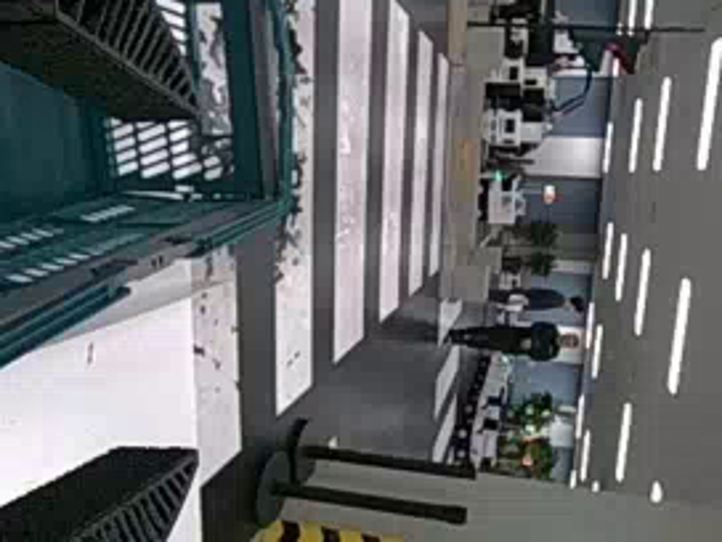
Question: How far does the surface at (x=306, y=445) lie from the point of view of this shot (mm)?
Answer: Approx. 2944 mm.

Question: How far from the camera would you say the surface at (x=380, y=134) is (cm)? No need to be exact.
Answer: Approx. 384 cm.

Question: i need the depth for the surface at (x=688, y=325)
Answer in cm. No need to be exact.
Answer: Approx. 562 cm.

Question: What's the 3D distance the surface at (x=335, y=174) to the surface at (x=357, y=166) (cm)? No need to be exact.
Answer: Approx. 33 cm.

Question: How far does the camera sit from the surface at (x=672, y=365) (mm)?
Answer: Approx. 5981 mm.

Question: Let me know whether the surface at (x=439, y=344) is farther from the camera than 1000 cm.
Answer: No.

